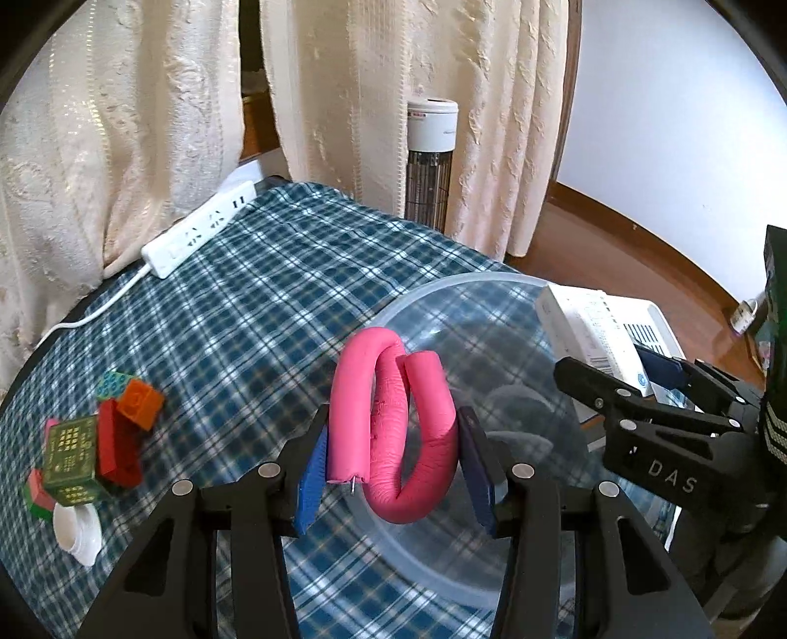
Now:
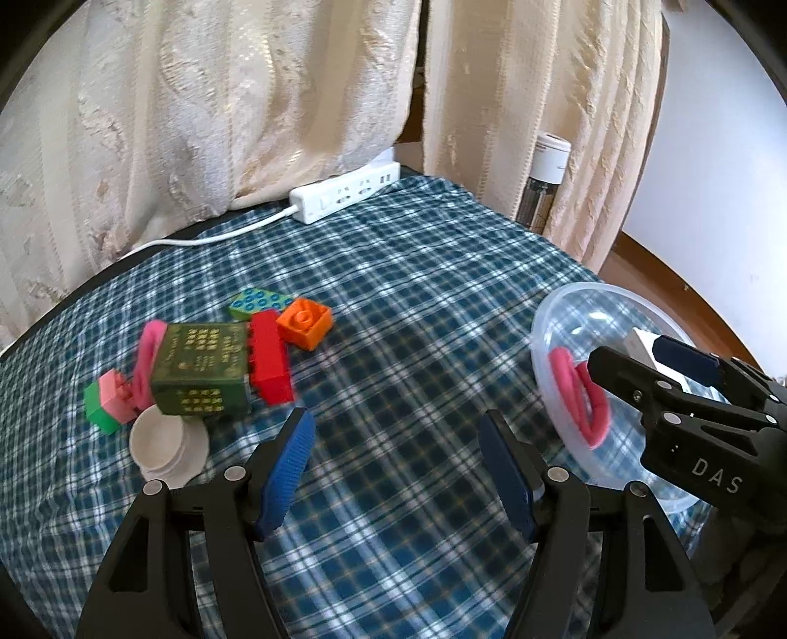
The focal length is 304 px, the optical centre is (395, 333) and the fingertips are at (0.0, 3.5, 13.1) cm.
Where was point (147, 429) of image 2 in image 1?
[61, 518]
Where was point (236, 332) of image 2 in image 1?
[89, 427]
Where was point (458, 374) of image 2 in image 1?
[270, 439]
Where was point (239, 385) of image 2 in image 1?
[91, 481]
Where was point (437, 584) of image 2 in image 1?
out of view
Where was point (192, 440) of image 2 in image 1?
[86, 524]
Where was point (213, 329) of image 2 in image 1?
[75, 427]
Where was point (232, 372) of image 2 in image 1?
[85, 469]
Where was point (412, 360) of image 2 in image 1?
[227, 428]
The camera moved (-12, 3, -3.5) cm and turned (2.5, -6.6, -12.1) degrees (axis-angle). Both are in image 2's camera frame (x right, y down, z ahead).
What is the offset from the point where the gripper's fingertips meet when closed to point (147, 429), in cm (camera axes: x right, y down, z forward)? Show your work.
Match in image 1: (61, 518)
Lens distortion: too large to triangulate
Depth ≈ 14.6 cm
Right of the camera ≈ -16.6 cm
Down from the camera ≈ 6.5 cm
From the fingertips = (right, down, depth) - fingertips = (-16.6, 6.5, 14.6) - (0.0, 3.5, 13.1) = (-16.6, 3.0, 1.5) cm
Between the fingers? no
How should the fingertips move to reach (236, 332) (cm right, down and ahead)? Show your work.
Match in image 1: (89, 427)
Lens distortion: too large to triangulate
Depth ≈ 19.5 cm
Right of the camera ≈ -11.3 cm
Down from the camera ≈ -0.1 cm
From the fingertips = (right, down, depth) - fingertips = (-11.3, -0.1, 19.5) - (0.0, 3.5, 13.1) = (-11.3, -3.6, 6.4) cm
Between the fingers? no
